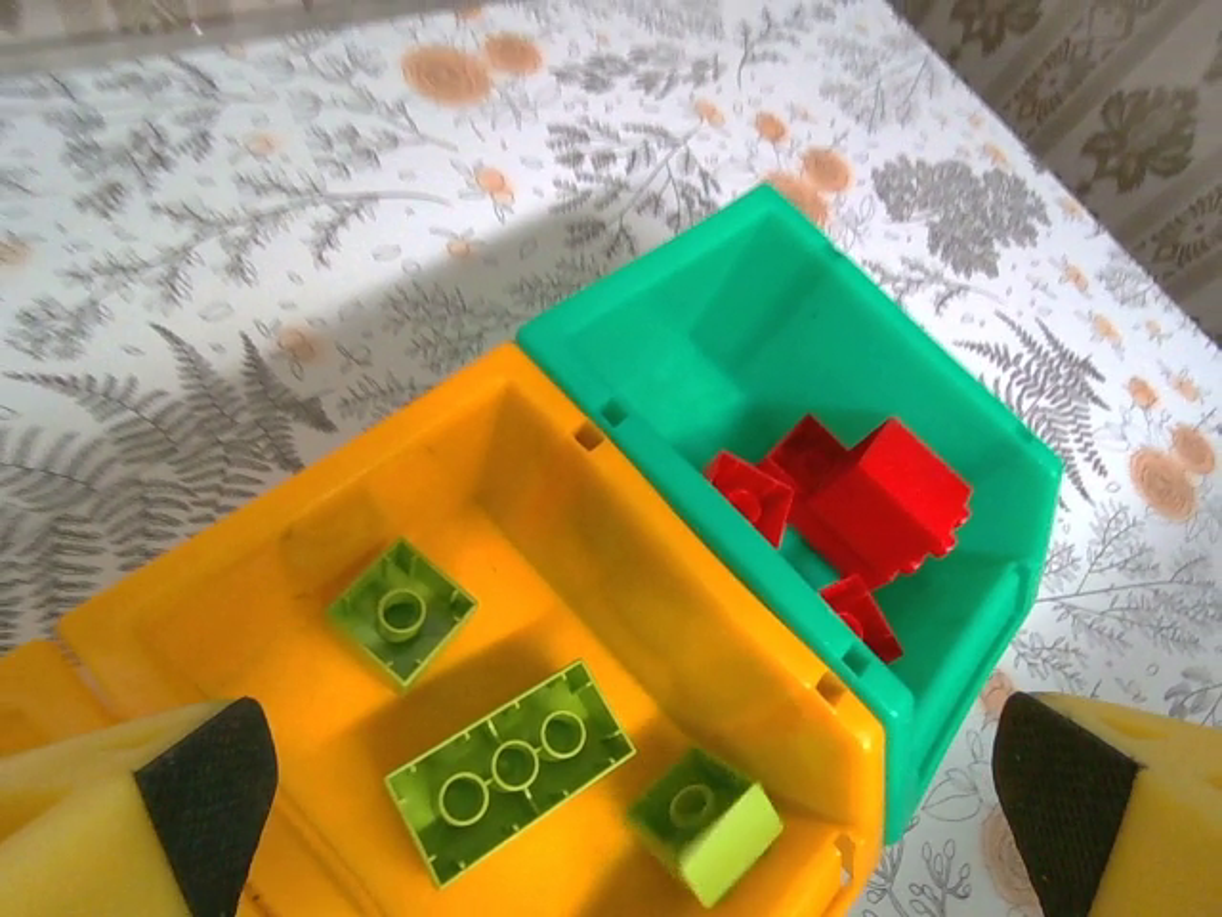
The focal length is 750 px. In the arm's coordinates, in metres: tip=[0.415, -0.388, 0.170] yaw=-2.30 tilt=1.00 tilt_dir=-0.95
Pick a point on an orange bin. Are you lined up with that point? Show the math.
Orange bin: at (489, 472)
Going straight down, the gripper lands at: (483, 807)
Offset right in the picture ≈ -0.007 m
Offset up in the picture ≈ 0.095 m
Picture right, in the arm's axes = (cos(yaw), sin(yaw)) = (cos(-2.30), sin(-2.30)) = (-0.666, -0.746)
Picture up, in the arm's axes = (-sin(yaw), cos(yaw)) = (0.746, -0.666)
Move = offset right × picture right + offset up × picture up = -0.007 × (-0.666, -0.746) + 0.095 × (0.746, -0.666) = (0.076, -0.058) m
Target = tip + move = (0.415, -0.388) + (0.076, -0.058) = (0.491, -0.446) m
Distance to move = √(0.076² + (-0.058)²) = 0.096 m
Lined up (within 0.02 m)? 0.096 ≥ 0.02, so no
